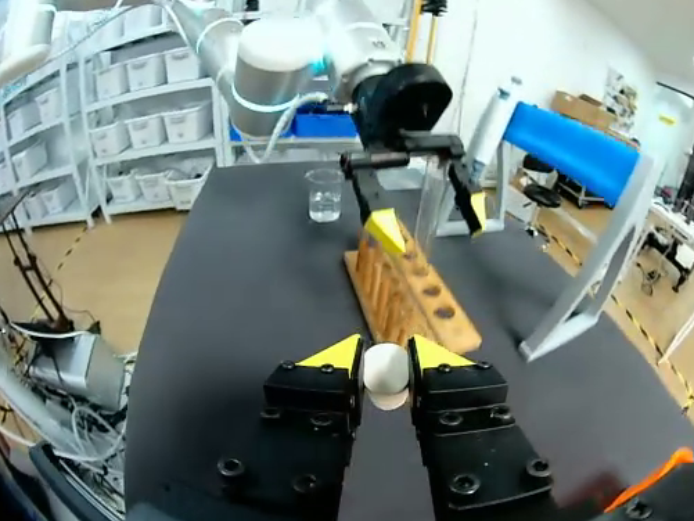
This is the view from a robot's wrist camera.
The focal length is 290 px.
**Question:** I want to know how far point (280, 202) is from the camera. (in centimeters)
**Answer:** Maybe 59.1 cm.

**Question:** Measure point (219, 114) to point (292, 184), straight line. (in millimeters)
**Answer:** It comes to 1376 mm.

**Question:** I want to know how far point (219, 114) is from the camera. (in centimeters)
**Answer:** 158.1 cm from the camera.

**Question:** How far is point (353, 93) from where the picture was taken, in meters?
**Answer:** Roughly 0.287 m.

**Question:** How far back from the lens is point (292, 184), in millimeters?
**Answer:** Roughly 662 mm.

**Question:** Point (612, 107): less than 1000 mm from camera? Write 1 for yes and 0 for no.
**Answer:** 0

